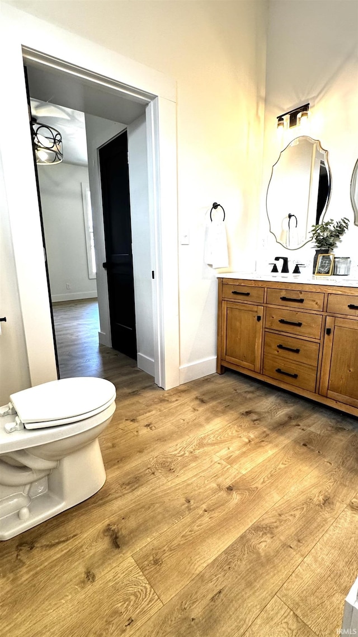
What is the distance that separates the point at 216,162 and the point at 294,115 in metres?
0.74

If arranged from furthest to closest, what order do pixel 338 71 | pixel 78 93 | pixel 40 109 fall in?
1. pixel 40 109
2. pixel 338 71
3. pixel 78 93

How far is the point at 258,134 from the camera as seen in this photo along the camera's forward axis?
2.46m

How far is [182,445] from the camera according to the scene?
155 centimetres

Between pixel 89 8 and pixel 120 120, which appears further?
pixel 120 120

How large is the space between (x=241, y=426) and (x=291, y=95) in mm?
2536

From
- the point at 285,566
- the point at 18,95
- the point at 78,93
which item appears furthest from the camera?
the point at 78,93

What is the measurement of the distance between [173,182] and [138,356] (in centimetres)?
145

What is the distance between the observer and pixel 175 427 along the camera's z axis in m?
1.70

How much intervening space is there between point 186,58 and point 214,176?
73 centimetres

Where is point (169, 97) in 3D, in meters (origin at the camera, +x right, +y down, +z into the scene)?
(-0.06, -1.41, 1.83)

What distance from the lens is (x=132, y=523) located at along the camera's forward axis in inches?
43.4

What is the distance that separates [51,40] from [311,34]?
191 cm

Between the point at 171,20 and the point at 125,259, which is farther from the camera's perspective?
the point at 125,259

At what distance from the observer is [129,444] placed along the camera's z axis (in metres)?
1.56

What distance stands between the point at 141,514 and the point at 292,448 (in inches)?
33.3

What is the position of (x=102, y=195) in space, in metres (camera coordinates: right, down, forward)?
(-0.77, -1.23, 2.86)

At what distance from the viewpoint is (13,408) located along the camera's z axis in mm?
1135

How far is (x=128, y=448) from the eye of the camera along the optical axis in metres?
1.53

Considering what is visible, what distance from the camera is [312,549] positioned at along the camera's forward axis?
3.27 feet

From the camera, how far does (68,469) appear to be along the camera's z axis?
1145 mm

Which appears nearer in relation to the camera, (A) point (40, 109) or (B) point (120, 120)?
(B) point (120, 120)

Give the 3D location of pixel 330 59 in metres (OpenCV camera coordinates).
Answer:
(1.07, -1.83, 2.02)
